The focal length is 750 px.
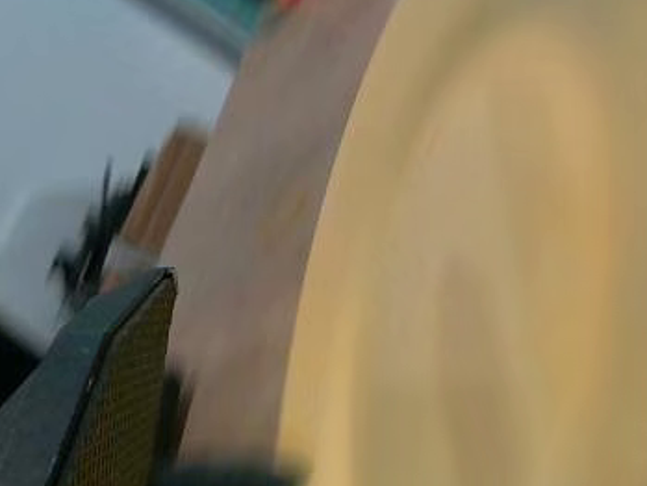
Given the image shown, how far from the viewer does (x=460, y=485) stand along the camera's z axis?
0.510 ft

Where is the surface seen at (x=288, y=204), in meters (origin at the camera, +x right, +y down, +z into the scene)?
(-0.019, -0.022, 0.416)

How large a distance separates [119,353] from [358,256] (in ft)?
0.499

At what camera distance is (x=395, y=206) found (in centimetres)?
21.9

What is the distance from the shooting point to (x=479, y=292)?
0.162 meters

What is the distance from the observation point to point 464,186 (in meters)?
0.181

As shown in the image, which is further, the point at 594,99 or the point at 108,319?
the point at 594,99

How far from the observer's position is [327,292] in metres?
0.245

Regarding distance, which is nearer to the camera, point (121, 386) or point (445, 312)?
point (121, 386)

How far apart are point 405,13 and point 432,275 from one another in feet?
0.272

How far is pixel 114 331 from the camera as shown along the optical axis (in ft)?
0.288

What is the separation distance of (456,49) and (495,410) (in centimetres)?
10.1

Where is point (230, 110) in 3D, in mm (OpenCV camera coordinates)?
(-77, -112, 621)

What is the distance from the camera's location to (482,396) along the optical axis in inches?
6.18

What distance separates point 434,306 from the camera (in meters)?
0.184

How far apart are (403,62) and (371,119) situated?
0.022m

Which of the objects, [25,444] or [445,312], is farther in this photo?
[445,312]

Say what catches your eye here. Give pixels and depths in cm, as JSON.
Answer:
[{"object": "plate", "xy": [532, 279], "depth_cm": 14.3}]
